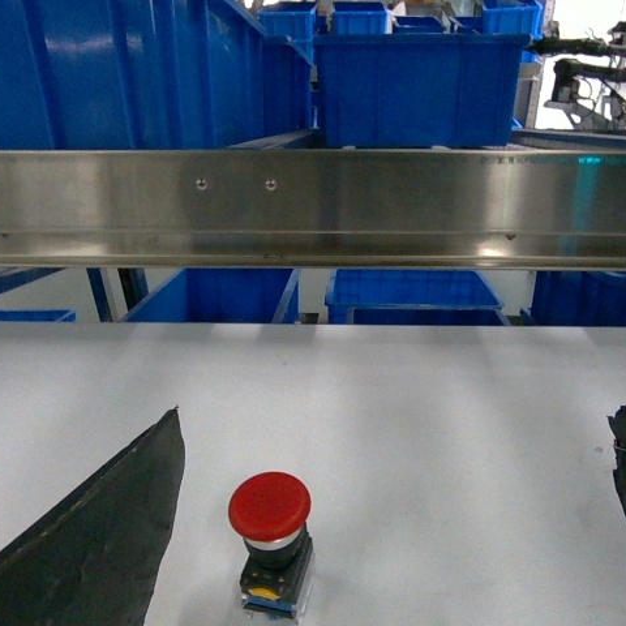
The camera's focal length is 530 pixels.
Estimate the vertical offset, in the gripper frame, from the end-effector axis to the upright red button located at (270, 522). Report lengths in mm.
122 millimeters down
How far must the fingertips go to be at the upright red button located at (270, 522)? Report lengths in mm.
152 millimeters
